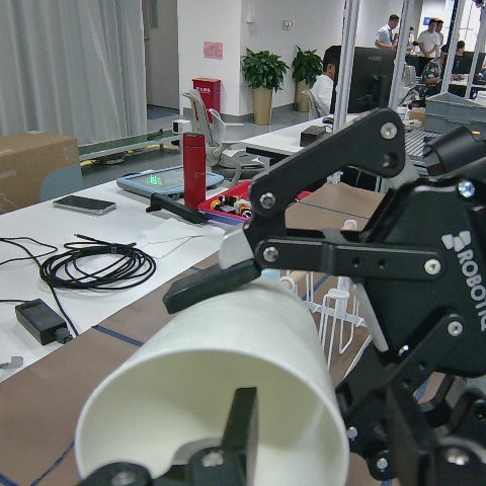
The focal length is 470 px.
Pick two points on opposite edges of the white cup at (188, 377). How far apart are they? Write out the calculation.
Actual span: about 7.2 cm
Edge pixels: (111, 374), (332, 385)
Span in pixels = sqrt((332 - 111)^2 + (385 - 374)^2) = 221 px
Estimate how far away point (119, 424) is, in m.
0.16
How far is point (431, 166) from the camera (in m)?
0.25
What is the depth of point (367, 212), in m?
1.26
